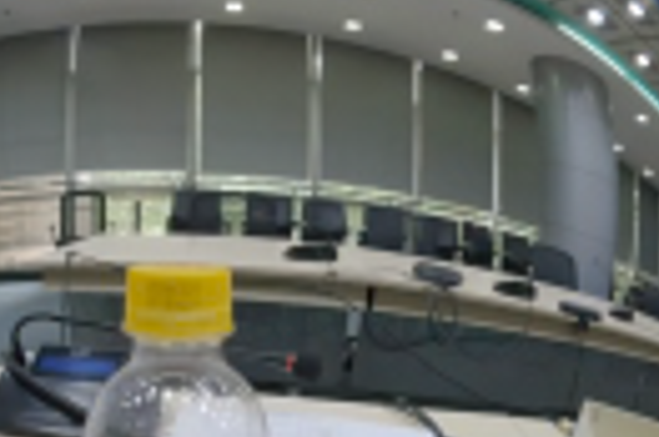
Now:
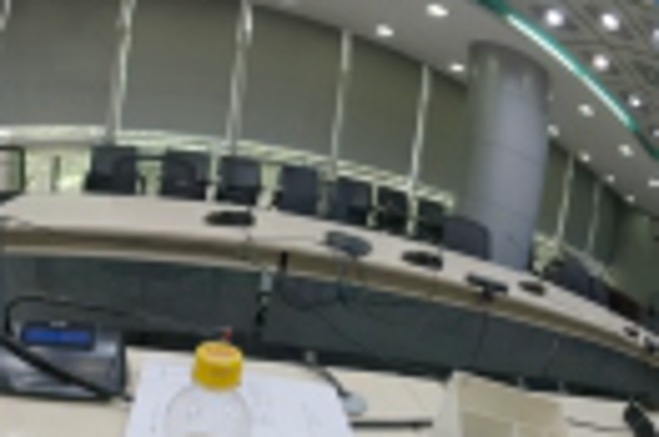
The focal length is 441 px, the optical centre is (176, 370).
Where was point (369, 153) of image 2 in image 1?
[450, 187]
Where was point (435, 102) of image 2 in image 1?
[508, 130]
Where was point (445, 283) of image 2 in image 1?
[540, 314]
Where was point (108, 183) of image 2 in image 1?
[189, 226]
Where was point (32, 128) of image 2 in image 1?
[112, 173]
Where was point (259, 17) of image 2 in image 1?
[328, 51]
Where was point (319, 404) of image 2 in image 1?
out of view
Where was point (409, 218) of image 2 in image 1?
[495, 254]
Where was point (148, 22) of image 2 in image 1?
[217, 61]
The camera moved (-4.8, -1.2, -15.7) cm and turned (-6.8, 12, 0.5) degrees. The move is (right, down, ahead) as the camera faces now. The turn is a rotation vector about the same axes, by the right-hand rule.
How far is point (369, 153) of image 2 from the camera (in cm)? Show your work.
In image 1: (450, 187)
Lens distortion: too large to triangulate
Depth by eye ≈ 495.4 cm
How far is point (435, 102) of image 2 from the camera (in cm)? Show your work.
In image 1: (508, 130)
Lens distortion: too large to triangulate
Depth by eye ≈ 456.7 cm
